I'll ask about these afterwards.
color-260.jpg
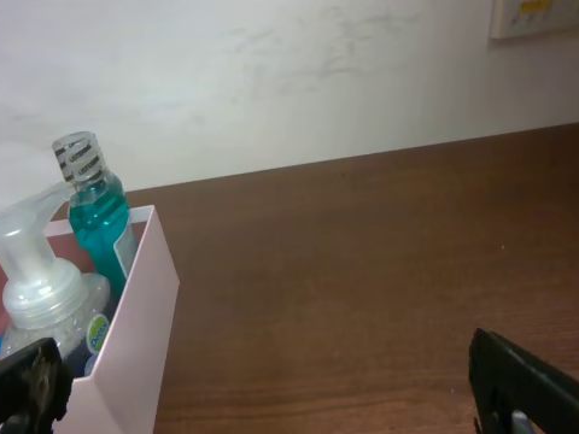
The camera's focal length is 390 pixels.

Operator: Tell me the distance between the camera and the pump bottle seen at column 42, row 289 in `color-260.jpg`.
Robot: Around 0.202 meters.
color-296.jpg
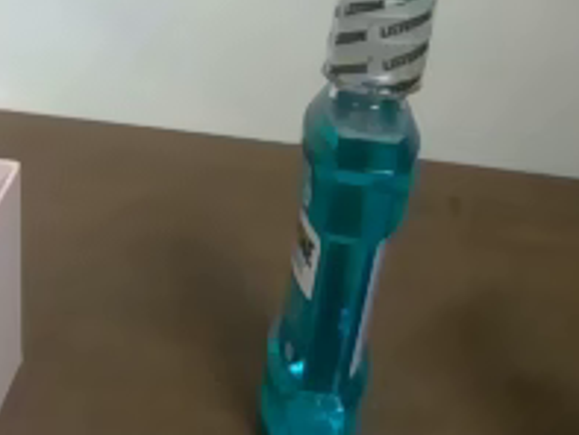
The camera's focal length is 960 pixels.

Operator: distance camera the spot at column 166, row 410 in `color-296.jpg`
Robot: The depth is 0.378 meters.
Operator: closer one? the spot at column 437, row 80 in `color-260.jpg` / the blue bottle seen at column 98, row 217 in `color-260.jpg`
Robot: The blue bottle seen at column 98, row 217 in `color-260.jpg` is the nearer one.
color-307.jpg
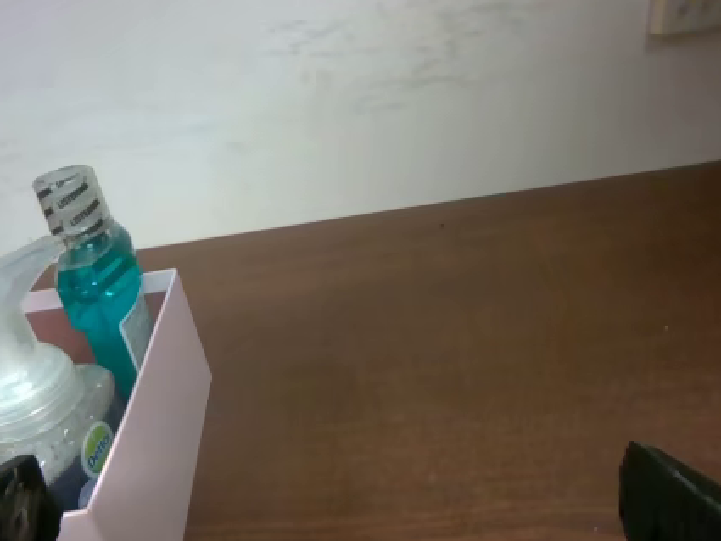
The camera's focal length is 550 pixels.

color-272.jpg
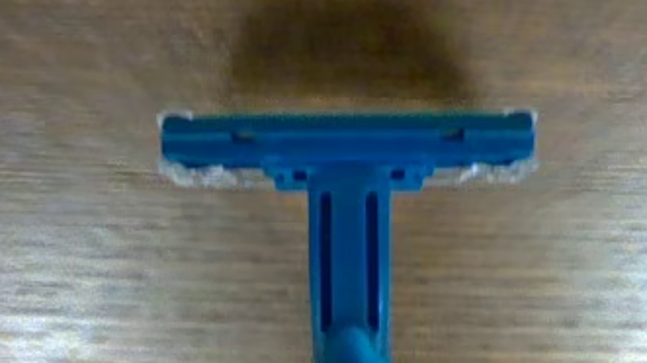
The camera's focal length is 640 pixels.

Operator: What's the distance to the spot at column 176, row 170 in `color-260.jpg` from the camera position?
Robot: Looks like 0.616 meters.
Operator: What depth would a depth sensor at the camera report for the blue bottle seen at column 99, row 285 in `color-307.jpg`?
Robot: Maybe 0.276 meters.
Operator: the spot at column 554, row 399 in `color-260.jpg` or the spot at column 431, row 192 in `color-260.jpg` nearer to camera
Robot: The spot at column 554, row 399 in `color-260.jpg`, it seems.
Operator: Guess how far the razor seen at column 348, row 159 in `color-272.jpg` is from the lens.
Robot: Looks like 0.071 meters.
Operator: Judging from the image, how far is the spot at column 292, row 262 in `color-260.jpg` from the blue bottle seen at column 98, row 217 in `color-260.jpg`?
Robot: Straight line: 0.200 meters.
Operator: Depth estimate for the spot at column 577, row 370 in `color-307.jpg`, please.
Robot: Looks like 0.364 meters.
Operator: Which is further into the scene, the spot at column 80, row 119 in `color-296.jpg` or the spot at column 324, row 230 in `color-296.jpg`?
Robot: The spot at column 80, row 119 in `color-296.jpg` is deeper.
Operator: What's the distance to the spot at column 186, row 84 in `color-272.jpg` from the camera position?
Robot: Its depth is about 0.088 meters.
